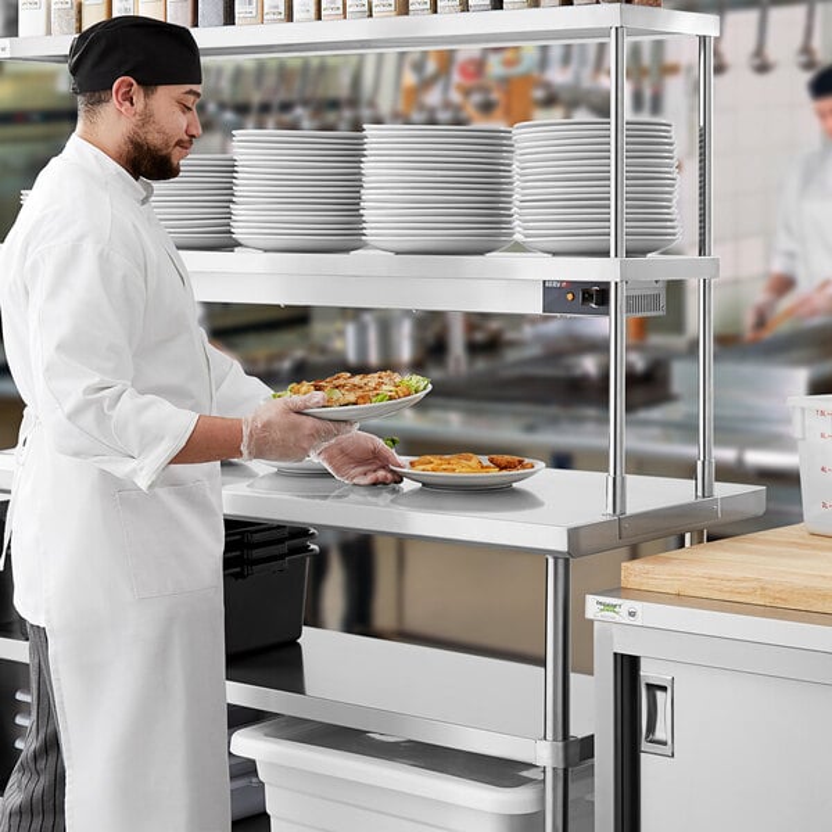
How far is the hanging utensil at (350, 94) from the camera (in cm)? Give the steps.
Edge pixels: (351, 56), (349, 131)
Actual size ≈ 27.0 cm
Size in the image = √((351 - 349)² + (131 - 56)²) = 75 px
Focal length ≈ 2480 px
Depth = focal length × actual size / size in the image = 2480 × 27.0 / 75 = 892.8 cm
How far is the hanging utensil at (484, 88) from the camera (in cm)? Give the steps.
Edge pixels: (483, 52), (482, 122)
Actual size ≈ 23.9 cm
Size in the image = √((483 - 482)² + (122 - 52)²) = 70 px
Depth = focal length × actual size / size in the image = 2480 × 23.9 / 70 = 846.7 cm
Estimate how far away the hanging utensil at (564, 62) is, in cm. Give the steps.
Edge pixels: (566, 44), (564, 81)
Actual size ≈ 12.3 cm
Size in the image = √((566 - 564)² + (81 - 44)²) = 37 px
Depth = focal length × actual size / size in the image = 2480 × 12.3 / 37 = 824.4 cm
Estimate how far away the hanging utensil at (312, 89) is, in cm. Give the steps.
Edge pixels: (311, 59), (310, 129)
Actual size ≈ 25.6 cm
Size in the image = √((311 - 310)² + (129 - 59)²) = 70 px
Depth = focal length × actual size / size in the image = 2480 × 25.6 / 70 = 907.0 cm
